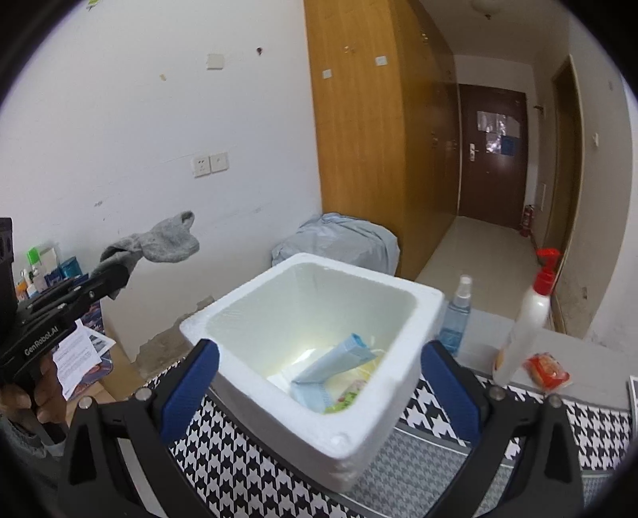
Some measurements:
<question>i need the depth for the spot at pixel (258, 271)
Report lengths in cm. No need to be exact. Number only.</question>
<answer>134</answer>
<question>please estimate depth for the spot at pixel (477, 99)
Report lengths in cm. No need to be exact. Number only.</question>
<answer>221</answer>
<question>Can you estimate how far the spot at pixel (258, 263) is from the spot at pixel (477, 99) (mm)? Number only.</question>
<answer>3561</answer>
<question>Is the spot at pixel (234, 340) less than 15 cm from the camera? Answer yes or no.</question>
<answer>No</answer>
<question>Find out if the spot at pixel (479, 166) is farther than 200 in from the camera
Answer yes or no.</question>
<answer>No</answer>
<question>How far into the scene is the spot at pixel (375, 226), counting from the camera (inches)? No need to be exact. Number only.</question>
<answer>54</answer>
